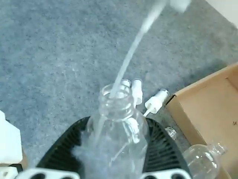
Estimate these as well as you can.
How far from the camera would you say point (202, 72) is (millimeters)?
Its depth is about 320 millimeters.

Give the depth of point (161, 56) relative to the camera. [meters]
Its depth is about 0.323 meters.

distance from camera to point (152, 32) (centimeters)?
The depth is 35.2 centimeters.

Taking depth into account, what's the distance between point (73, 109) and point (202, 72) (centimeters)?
I'd say 24.3 centimeters.

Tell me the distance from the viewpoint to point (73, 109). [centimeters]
Somewhere near 25.0 centimeters.

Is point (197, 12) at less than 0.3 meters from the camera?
No.

